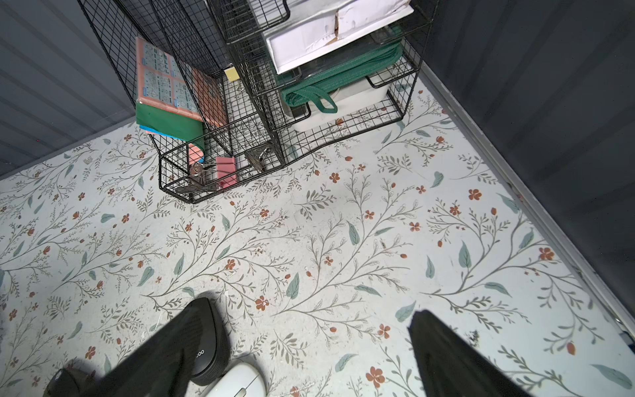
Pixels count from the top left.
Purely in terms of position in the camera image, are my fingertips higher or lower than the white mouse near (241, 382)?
higher

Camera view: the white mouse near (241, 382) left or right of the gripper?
left

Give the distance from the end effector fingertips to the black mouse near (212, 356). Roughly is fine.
263 millimetres

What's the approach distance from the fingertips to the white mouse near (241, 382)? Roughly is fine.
83 millimetres

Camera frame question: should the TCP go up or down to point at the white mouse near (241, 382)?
down

